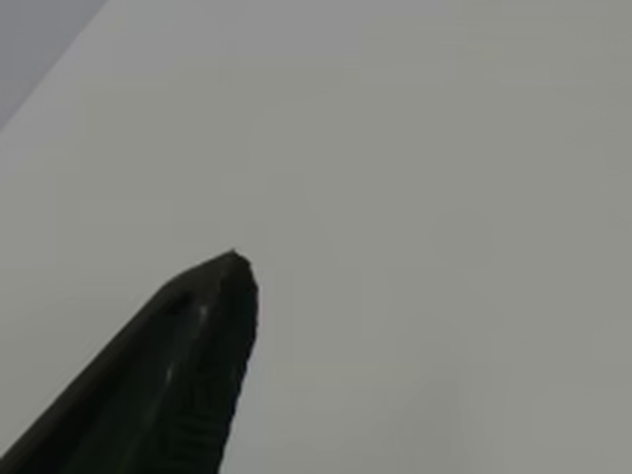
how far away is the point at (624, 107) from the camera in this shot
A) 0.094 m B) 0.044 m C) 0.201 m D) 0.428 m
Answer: D
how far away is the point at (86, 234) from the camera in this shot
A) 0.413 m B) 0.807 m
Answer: A
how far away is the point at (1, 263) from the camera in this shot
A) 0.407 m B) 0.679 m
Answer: A
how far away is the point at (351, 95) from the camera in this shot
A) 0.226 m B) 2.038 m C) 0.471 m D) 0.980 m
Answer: C
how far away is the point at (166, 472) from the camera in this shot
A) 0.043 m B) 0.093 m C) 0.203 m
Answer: B
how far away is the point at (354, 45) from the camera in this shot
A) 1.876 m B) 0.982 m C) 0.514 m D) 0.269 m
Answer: C
